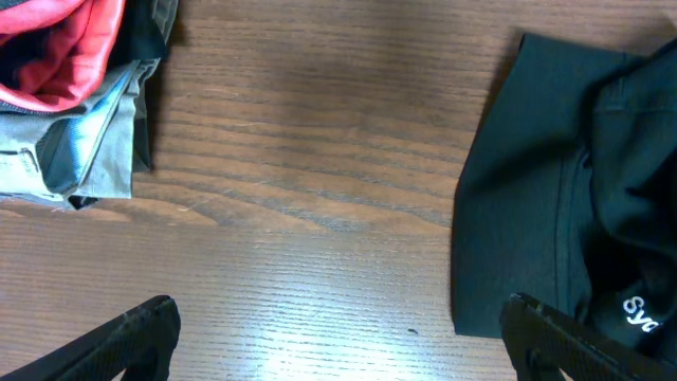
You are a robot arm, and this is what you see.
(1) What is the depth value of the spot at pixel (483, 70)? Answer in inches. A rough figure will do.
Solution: 9 inches.
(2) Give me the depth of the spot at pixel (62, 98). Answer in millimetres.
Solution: 156 millimetres.
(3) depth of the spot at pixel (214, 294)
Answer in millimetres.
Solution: 231 millimetres.
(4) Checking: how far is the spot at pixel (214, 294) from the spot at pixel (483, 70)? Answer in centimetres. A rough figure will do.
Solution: 24 centimetres.
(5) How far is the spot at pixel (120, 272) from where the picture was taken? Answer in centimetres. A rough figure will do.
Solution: 23 centimetres.
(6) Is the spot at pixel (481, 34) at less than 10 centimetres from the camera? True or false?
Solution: False.
